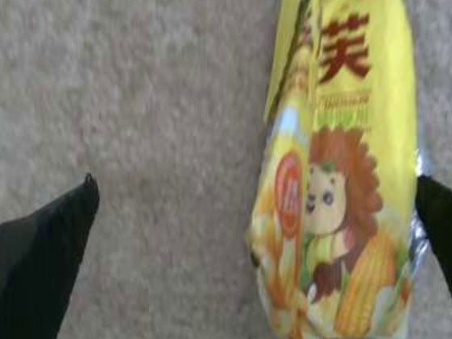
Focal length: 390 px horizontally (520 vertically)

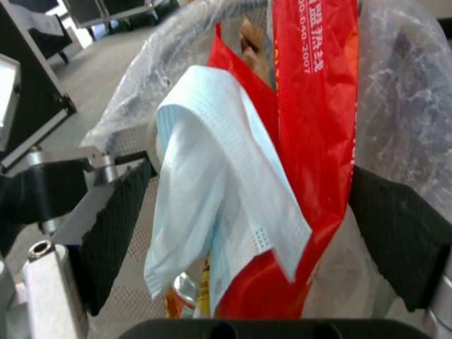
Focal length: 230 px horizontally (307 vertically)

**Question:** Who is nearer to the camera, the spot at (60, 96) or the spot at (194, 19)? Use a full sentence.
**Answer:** From the camera's viewpoint, the closer of the spot at (60, 96) and the spot at (194, 19) is the spot at (194, 19).

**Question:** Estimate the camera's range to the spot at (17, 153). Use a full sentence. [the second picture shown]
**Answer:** The z-distance from the camera to the spot at (17, 153) is 1.217 m.

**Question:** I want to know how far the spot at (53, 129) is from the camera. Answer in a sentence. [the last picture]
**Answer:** The distance between the camera and the spot at (53, 129) comes out to 1.354 m.

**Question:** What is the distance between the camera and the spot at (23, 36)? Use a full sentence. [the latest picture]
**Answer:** The estimated depth of the spot at (23, 36) from the camera is 1.192 m.

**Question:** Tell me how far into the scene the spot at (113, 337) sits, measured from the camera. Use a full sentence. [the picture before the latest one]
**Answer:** The z-distance from the camera to the spot at (113, 337) is 0.201 m.

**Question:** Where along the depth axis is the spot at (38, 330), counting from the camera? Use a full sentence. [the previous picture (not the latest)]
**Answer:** The camera sees the spot at (38, 330) at a depth of 0.094 m.

